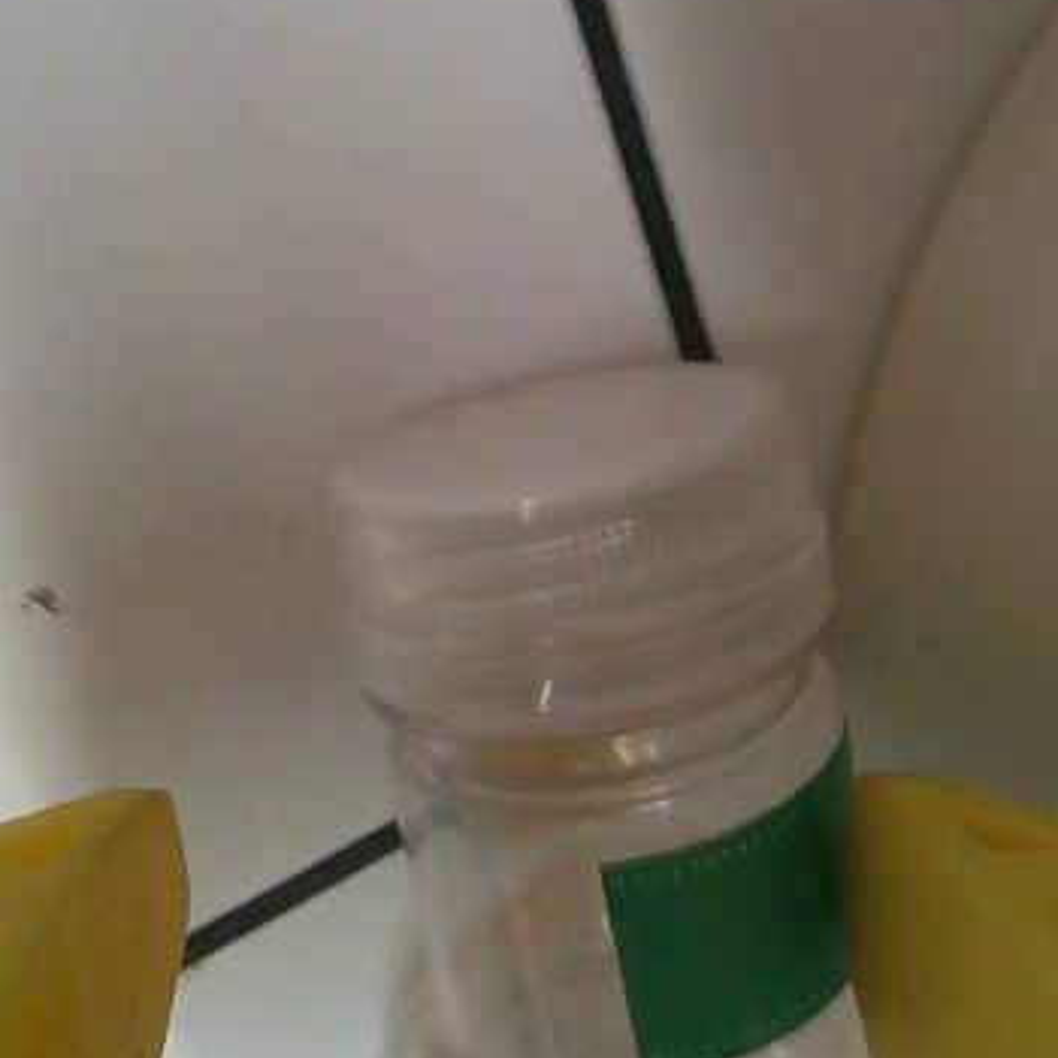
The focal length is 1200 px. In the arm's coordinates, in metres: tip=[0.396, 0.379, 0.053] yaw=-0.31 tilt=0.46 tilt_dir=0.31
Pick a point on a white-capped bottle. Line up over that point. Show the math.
White-capped bottle: pixel (581, 539)
Where the gripper would land: (506, 843)
Offset right in the image ≈ 0.008 m
Offset up in the image ≈ 0.022 m
Image right, in the arm's axes = (cos(yaw), sin(yaw)) = (cos(-0.31), sin(-0.31)) = (0.952, -0.305)
Image up, in the arm's axes = (-sin(yaw), cos(yaw)) = (0.305, 0.952)
Move = offset right × image right + offset up × image up = 0.008 × (0.952, -0.305) + 0.022 × (0.305, 0.952) = (0.014, 0.019) m
Target = tip + move = (0.396, 0.379) + (0.014, 0.019) = (0.410, 0.398) m
Distance to move = √(0.014² + 0.019²) = 0.024 m
Lined up before the move (within 0.02 m)? 0.024 ≥ 0.02, so no
